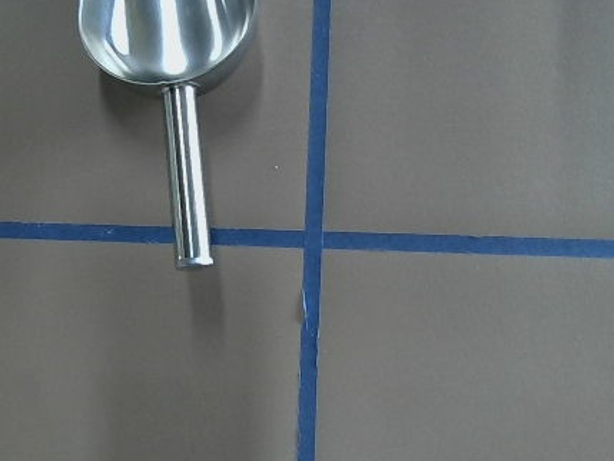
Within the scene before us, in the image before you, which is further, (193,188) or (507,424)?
(507,424)

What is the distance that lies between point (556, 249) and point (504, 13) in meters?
0.136

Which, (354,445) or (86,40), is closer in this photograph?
(86,40)

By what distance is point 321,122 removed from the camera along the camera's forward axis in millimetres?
380

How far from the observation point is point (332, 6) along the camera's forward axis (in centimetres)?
38.4

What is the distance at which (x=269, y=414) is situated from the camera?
0.371 metres

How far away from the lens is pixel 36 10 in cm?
38.7

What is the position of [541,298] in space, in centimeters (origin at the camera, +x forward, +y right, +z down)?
(37.3, 12.7, 3.7)

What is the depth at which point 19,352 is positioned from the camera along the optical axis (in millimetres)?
375

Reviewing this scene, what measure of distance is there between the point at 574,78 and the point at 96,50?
0.863 feet

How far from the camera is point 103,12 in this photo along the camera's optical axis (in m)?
0.353

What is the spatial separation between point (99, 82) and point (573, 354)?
30.8 centimetres

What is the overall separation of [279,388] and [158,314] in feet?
0.266

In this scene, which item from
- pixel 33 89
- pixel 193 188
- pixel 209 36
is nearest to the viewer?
pixel 193 188

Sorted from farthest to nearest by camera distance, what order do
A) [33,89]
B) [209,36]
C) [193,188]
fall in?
1. [33,89]
2. [209,36]
3. [193,188]

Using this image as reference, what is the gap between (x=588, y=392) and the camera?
1.213 ft

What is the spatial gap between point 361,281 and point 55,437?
0.197 metres

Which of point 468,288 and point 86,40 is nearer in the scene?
point 86,40

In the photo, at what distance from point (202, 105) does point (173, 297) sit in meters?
0.113

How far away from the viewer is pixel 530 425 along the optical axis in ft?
1.210

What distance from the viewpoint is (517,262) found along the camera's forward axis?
1.227ft

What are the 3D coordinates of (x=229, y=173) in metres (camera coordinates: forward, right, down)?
(0.379, -0.045, -0.033)

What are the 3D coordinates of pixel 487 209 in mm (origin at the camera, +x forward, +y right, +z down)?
(376, 99, -12)
